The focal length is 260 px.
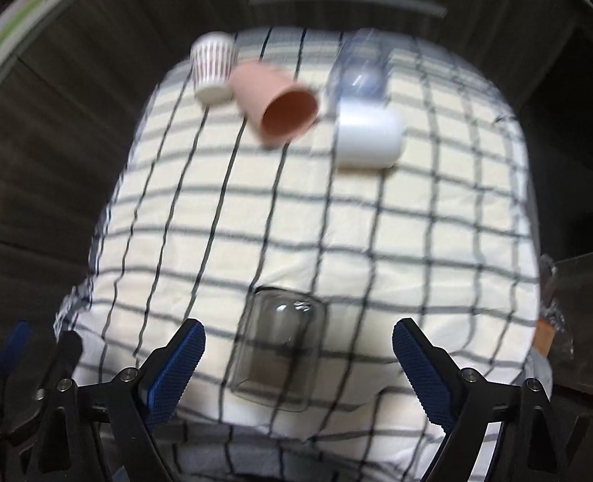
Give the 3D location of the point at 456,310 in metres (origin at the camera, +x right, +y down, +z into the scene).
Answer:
(0.155, 0.065, 0.205)

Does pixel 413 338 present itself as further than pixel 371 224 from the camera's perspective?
No

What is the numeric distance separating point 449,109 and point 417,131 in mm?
73

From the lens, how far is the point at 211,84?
10.61 inches

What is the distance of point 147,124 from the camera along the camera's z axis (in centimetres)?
33.4

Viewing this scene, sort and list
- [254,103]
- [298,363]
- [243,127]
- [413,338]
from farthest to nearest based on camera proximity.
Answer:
[243,127], [254,103], [298,363], [413,338]

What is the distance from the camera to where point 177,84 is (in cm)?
34.9

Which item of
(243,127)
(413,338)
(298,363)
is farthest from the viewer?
(243,127)

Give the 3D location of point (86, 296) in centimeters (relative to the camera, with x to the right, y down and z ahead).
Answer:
(-31.0, 7.8, 27.6)

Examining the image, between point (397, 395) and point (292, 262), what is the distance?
166 mm

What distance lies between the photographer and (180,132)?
313mm

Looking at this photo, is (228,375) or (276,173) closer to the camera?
(228,375)

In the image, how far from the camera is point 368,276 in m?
0.23

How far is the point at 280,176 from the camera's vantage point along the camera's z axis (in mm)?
269

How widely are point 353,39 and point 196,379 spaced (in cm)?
52.1

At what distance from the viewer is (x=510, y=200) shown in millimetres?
219

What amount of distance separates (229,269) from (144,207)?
0.511 ft

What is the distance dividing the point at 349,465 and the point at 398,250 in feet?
0.75

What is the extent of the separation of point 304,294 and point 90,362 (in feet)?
1.04

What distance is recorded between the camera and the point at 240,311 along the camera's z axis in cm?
23.9

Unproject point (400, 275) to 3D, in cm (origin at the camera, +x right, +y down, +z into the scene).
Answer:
(9.7, 3.2, 22.4)

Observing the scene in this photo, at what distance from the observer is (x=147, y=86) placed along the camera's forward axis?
0.69m

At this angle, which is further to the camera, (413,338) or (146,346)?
(146,346)
